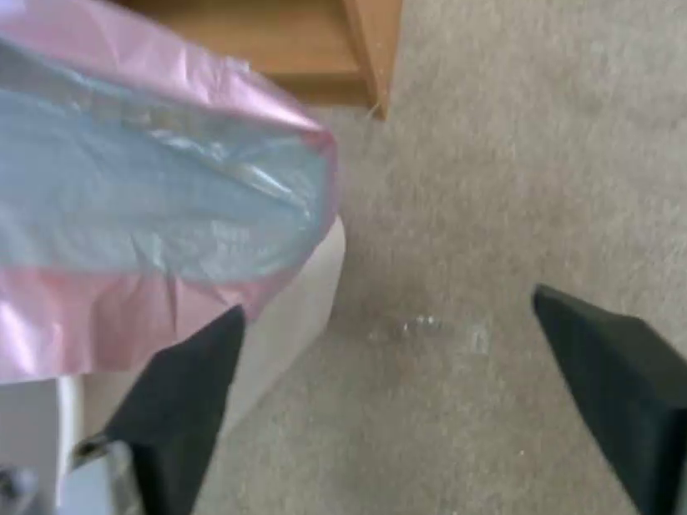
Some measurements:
What's the distance from my viewpoint to the spot at (x=378, y=390)?
A. 40.9 in B. 26.7 in C. 17.5 in
Answer:
C
Distance from camera to the spot at (x=616, y=210): does it exceed 8 in?
A. No B. Yes
Answer:
B
What distance is the spot at (x=414, y=371) from the camera at?
A. 4.3 in B. 17.2 in C. 8.6 in D. 2.1 in
Answer:
B
nearer the camera? the spot at (x=612, y=277) or the spot at (x=333, y=3)
A. the spot at (x=333, y=3) B. the spot at (x=612, y=277)
Answer:
B
Straight-line distance, the spot at (x=367, y=486) to the spot at (x=612, y=277)?
A. 12.2 in B. 72.1 in C. 22.0 in D. 39.9 in
Answer:
A
Tell me the distance between the camera and the spot at (x=367, y=486).
A. 16.6 in B. 9.1 in C. 5.0 in
Answer:
A
The spot at (x=543, y=200) — depth?
A. 27.7 in B. 17.9 in
Answer:
B
Could you tell me how far apart the spot at (x=378, y=390) and the spot at (x=616, y=210) really are?
A. 4.0 in B. 6.9 in C. 11.9 in D. 20.6 in
Answer:
C
